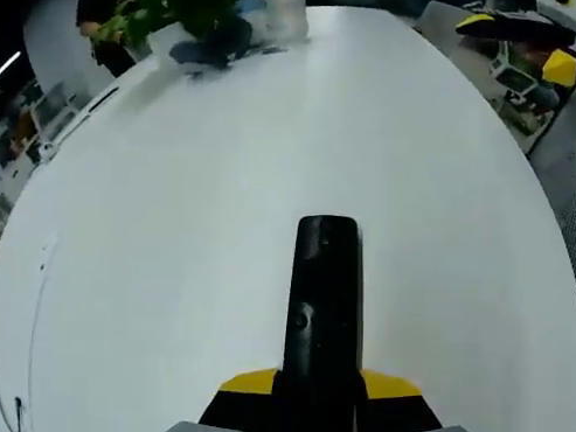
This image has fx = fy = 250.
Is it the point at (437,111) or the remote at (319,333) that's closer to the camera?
The remote at (319,333).
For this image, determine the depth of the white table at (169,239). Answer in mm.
179 millimetres.
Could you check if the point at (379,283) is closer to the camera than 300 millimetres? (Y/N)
Y.
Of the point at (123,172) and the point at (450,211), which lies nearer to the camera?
The point at (450,211).
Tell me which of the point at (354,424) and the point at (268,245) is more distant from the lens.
The point at (268,245).
